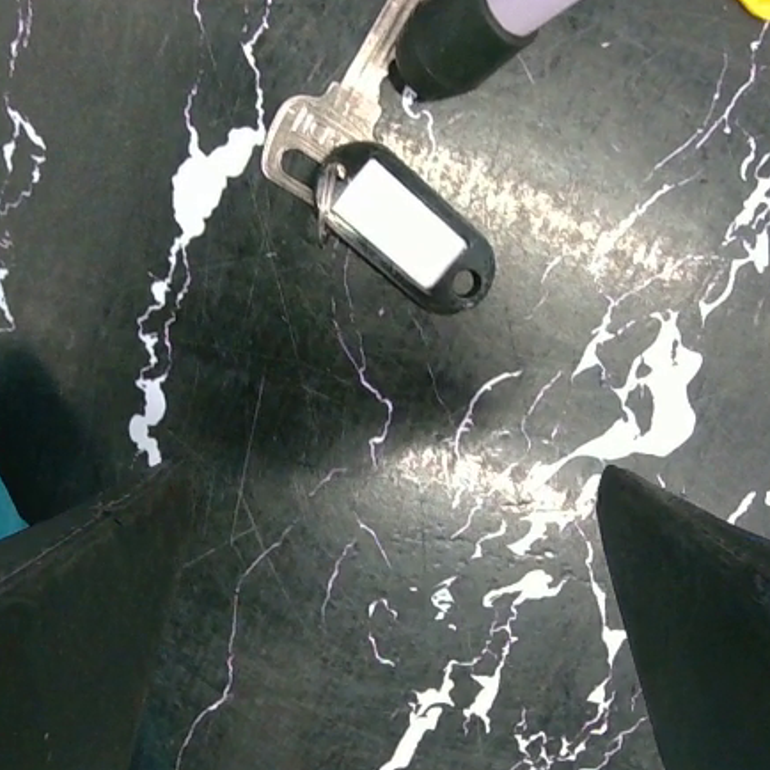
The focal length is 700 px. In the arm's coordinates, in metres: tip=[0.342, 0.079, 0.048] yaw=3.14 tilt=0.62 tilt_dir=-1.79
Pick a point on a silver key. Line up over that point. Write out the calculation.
Silver key: pixel (313, 126)
Going straight down, the gripper lands at: (378, 438)
Gap right in the image ≈ -0.015 m
Gap up in the image ≈ 0.074 m
Image right, in the arm's axes = (cos(yaw), sin(yaw)) = (cos(3.14), sin(3.14)) = (-1.000, 0.002)
Image up, in the arm's axes = (-sin(yaw), cos(yaw)) = (-0.002, -1.000)
Move = gap right × image right + gap up × image up = -0.015 × (-1.000, 0.002) + 0.074 × (-0.002, -1.000) = (0.015, -0.074) m
Goal = tip + move = (0.342, 0.079) + (0.015, -0.074) = (0.357, 0.005) m
Length of the move = √(0.015² + (-0.074)²) = 0.076 m
Already lined up (within 0.02 m)? 0.076 ≥ 0.02, so no
